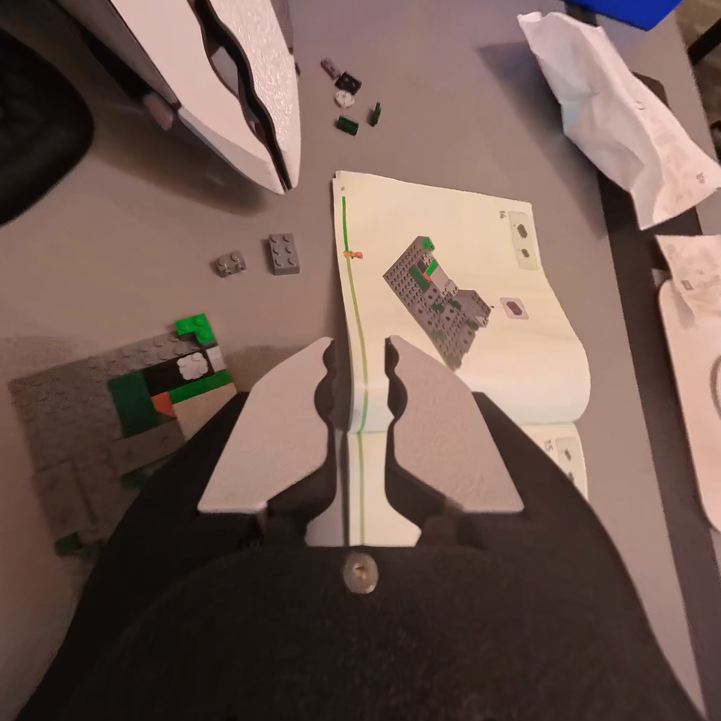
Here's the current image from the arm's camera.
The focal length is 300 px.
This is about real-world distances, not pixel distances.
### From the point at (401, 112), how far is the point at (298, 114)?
0.143 meters.

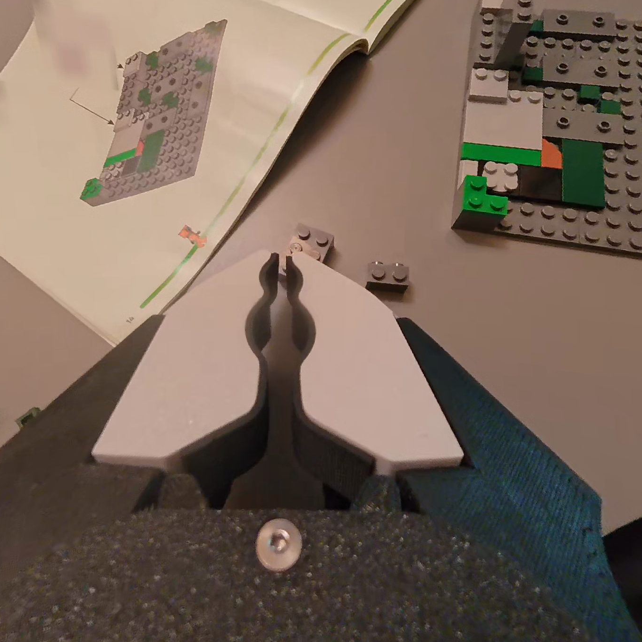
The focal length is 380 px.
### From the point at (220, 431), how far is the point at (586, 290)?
0.154 meters.

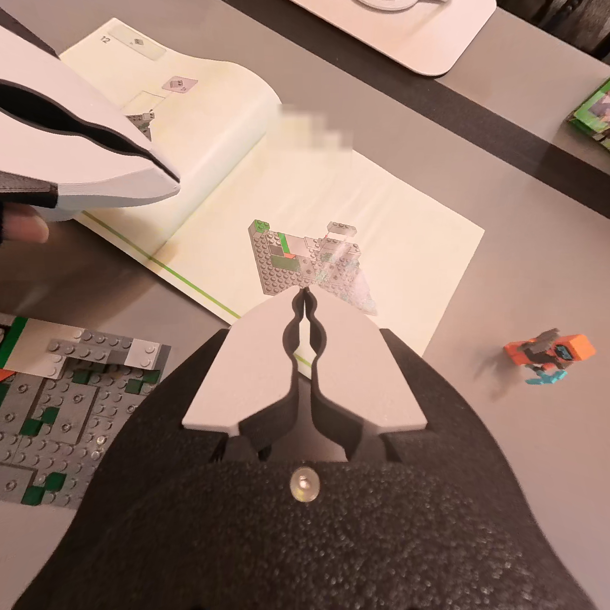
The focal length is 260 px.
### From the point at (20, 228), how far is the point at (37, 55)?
0.066 meters.

